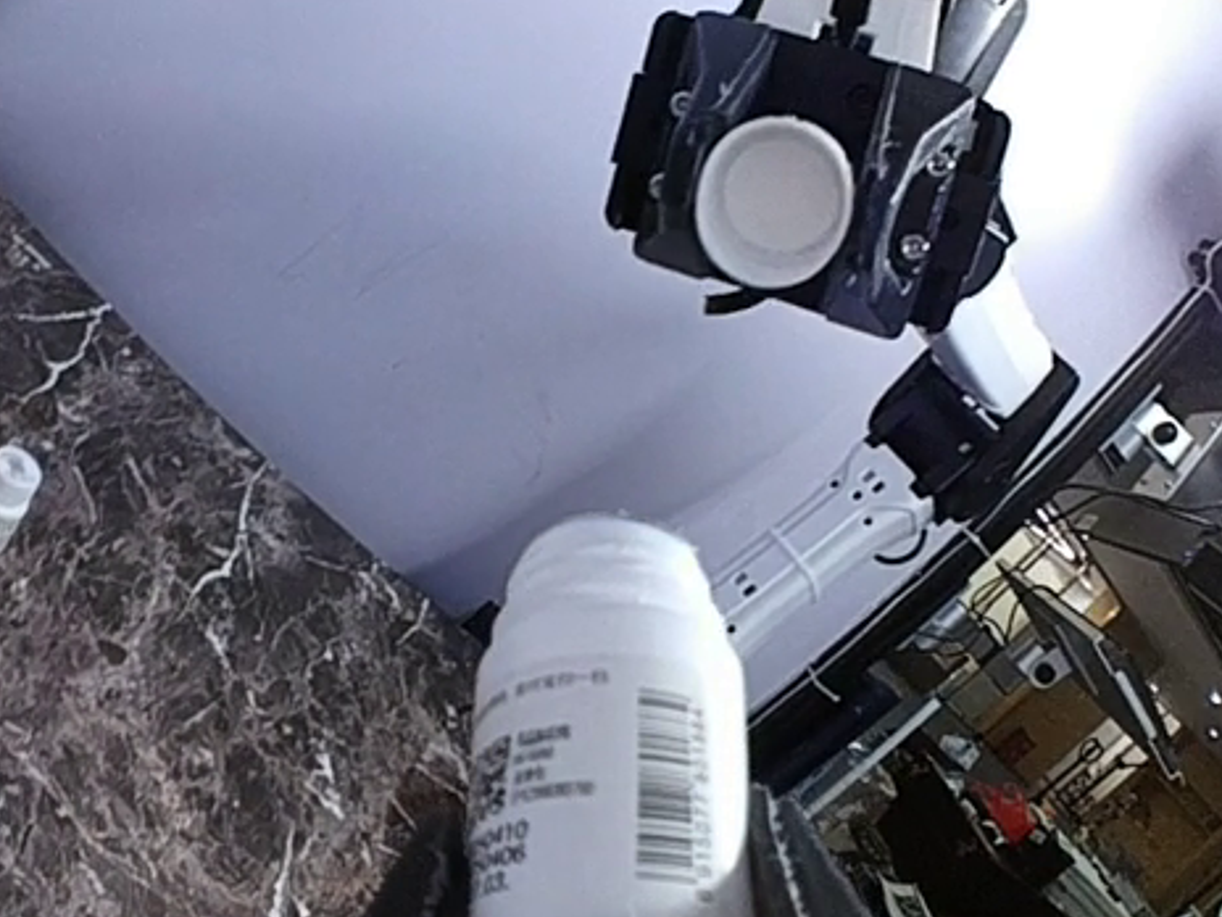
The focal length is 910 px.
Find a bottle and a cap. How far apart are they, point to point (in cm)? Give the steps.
Bottle: at (609, 770), depth ≈ 8.1 cm
Cap: at (786, 204), depth ≈ 15.8 cm
Gap across the image ≈ 7.5 cm
Depth gap = 15.8 - 8.1 = 7.7 cm
Total distance = sqrt(gap across the image^2 + depth gap^2) = sqrt(7.5^2 + 7.7^2) = 10.7 cm
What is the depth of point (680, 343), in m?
0.752
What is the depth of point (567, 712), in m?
0.087
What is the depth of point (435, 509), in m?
0.776
